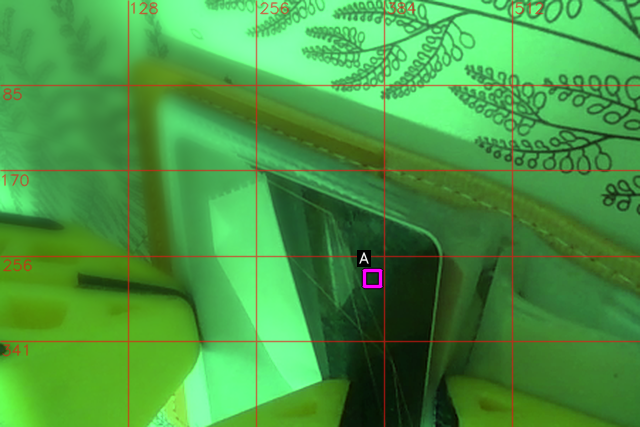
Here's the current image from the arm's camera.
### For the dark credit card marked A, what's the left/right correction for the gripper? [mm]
left: 4 millimeters

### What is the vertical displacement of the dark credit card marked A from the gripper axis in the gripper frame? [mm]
up: 25 millimeters

